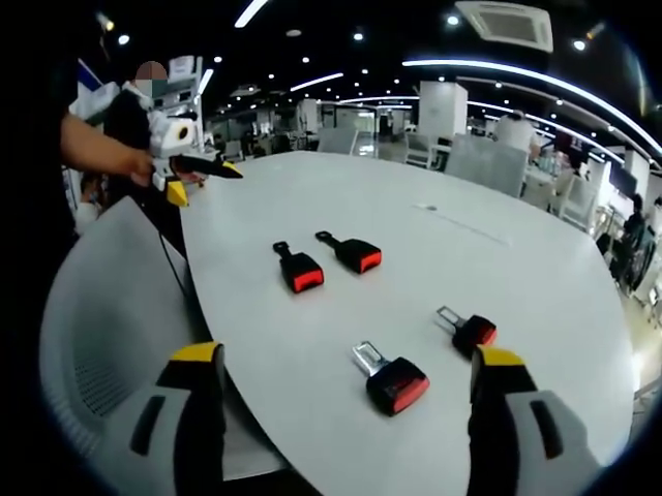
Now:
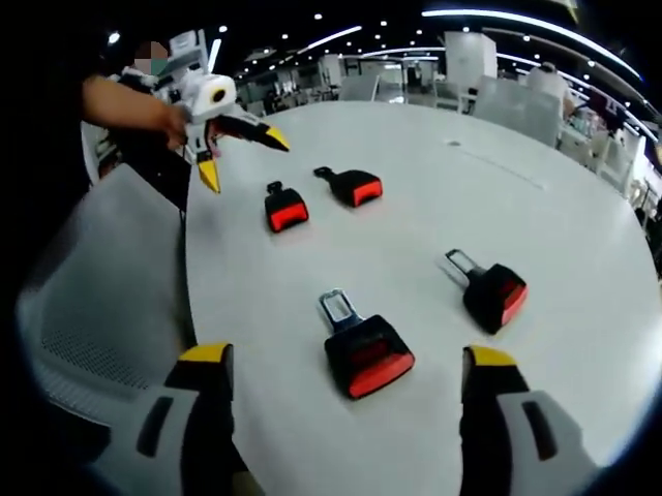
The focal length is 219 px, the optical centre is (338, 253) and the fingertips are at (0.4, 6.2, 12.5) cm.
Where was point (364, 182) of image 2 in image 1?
[368, 252]
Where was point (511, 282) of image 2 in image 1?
[485, 326]
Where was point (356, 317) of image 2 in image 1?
[384, 360]
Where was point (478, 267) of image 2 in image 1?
[461, 318]
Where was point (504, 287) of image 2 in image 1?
[480, 330]
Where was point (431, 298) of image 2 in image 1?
[430, 343]
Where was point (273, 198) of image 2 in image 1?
[289, 262]
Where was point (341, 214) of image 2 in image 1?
[349, 279]
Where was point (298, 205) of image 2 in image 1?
[316, 271]
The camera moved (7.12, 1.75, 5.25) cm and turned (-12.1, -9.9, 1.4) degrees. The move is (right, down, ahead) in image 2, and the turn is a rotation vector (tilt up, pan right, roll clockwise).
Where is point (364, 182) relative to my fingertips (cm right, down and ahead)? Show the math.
Match in image 1: (368, 252)
Lens distortion: small
Corrected for the turn = (368, 252) rotated by (12.1, 9.9, -1.4) degrees = (409, 203)
Parallax in x = 409 - 364 = 45 px
Pixels from centre = 409 - 338 = 71 px
Depth = (focal length · move right - pixels from centre · move ahead) / parallax = (219 · 7.12 - 71 · 5.25) / 45 = (1559.28 - 372.75) / 45 = 1186.53 / 45 = 26.4 cm
Right of the camera ≈ 3.3 cm
Down from the camera ≈ -9.0 cm
Offset = (right, down, depth) - fingertips = (3.3, -9.0, 26.4) - (0.4, 6.2, 12.5) = (2.9, -15.2, 13.9) cm
Between the fingers? no
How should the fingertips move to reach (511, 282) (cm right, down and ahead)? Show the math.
Match in image 1: (485, 326)
Lens distortion: too large to triangulate
Depth by eye ≈ 13.2 cm
Right of the camera ≈ 13.7 cm
Down from the camera ≈ 2.3 cm
Offset = (right, down, depth) - fingertips = (13.7, 2.3, 13.2) - (0.4, 6.2, 12.5) = (13.3, -3.9, 0.7) cm
Between the fingers? no
